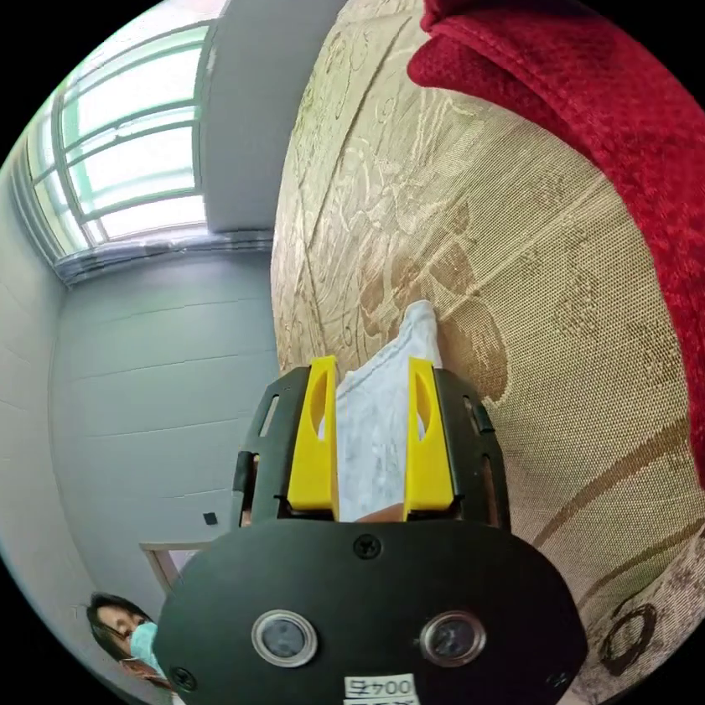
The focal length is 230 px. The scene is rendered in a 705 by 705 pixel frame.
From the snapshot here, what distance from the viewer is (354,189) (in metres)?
0.342

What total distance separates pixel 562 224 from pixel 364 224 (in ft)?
0.924

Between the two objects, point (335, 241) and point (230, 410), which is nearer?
point (335, 241)

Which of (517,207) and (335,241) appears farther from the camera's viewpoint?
(335,241)

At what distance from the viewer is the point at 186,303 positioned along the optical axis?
2447 millimetres

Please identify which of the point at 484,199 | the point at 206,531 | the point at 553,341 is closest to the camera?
the point at 553,341

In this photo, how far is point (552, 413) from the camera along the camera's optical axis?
0.110 m

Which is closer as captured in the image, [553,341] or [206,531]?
[553,341]

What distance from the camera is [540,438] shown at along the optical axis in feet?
0.383

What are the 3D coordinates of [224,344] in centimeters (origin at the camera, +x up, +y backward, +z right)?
(10.4, -248.8, -147.2)

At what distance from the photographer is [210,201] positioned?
2048mm

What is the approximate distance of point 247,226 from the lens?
2.591m

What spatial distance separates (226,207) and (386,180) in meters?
2.830

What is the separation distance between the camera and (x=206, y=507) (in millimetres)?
1928

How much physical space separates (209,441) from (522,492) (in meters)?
2.763

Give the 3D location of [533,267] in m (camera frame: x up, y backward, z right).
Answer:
(0.056, -0.115, 0.113)

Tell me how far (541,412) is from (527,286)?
0.083 meters

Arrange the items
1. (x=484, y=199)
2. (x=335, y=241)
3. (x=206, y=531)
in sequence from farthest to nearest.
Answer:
(x=206, y=531), (x=335, y=241), (x=484, y=199)

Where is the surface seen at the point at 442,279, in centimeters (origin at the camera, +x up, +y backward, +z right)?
(6.7, -19.8, 8.0)

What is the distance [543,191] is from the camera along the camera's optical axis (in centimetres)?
9.5

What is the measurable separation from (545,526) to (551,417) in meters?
0.087

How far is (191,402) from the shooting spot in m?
2.207

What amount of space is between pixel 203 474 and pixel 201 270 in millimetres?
2417
